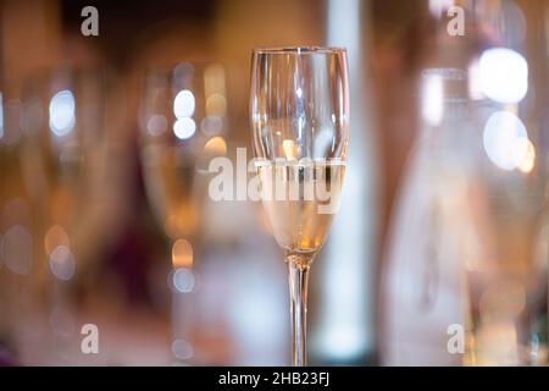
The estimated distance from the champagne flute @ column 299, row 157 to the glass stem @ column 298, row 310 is 3.0 in.
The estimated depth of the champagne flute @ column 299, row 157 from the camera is 32.4 in.
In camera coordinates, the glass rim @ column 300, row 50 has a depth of 32.4 in.
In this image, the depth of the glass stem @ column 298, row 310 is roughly 32.6 in.
